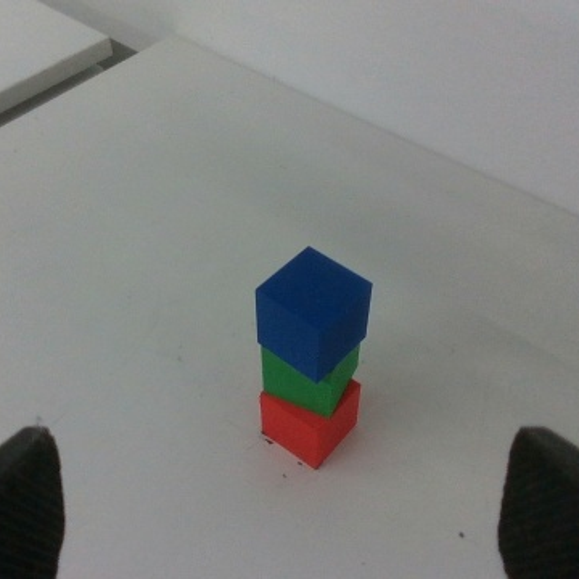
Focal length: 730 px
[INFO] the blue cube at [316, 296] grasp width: 0.067 m
